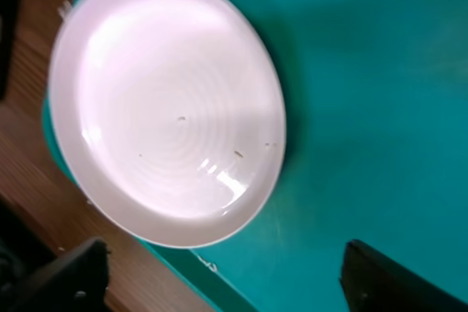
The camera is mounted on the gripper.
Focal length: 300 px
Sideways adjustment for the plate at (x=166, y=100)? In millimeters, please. left 42
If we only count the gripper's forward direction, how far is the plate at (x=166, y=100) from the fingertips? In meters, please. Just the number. 0.136
